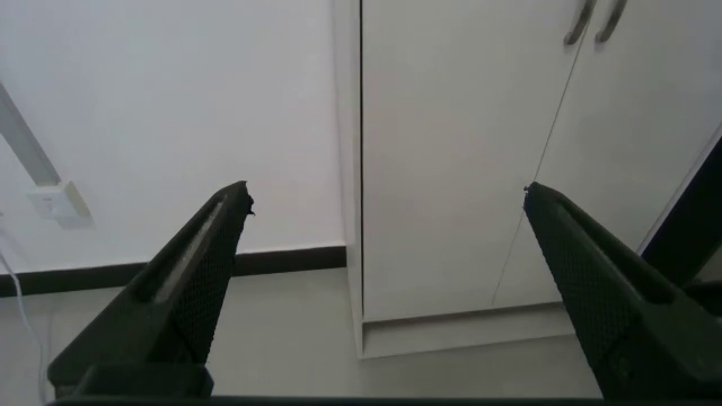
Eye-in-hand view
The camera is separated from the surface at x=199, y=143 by 63.7 centimetres.
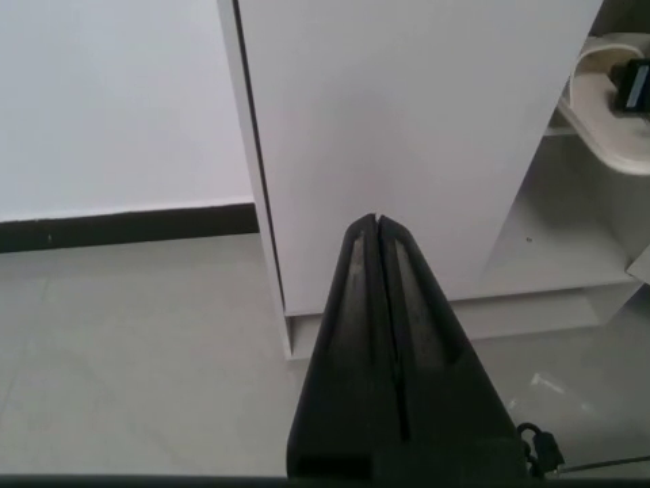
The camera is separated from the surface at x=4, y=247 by 66.8 centimetres.
